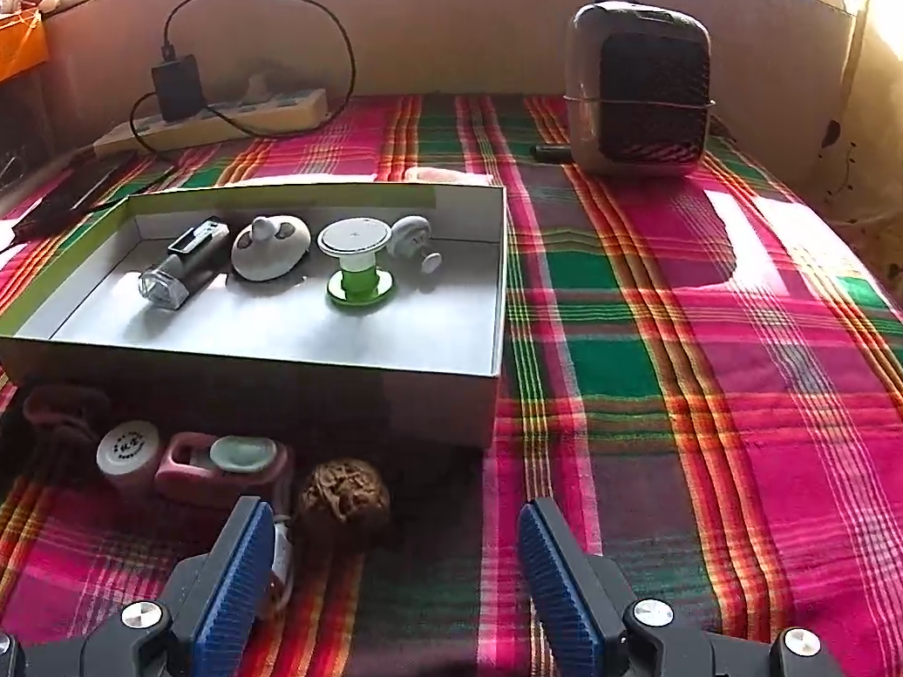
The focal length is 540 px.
Compared with the green-and-white spool, which side edge of the frame is the white round jar farther from, left or right?
Answer: right
Suppose the image is mirrored top-to-bottom; is the white round jar then positioned higher in it than the power strip?
Answer: yes
To move the white round jar closer to the middle of the picture, which way would it have to go, left or right?
Answer: right
If the white round jar and the power strip were lined up directly in front of the lens without changing how far each is from it, which would stay fully visible, the power strip or the white round jar?
Answer: the white round jar
If the gripper is at the image centre, which way, right or left, must it move in the image to reach the white oval case located at <269, 248>?
Answer: left
A curtain is raised over the photo from its bottom edge. Which of the white round jar or the green-and-white spool gets covered first?
Answer: the white round jar
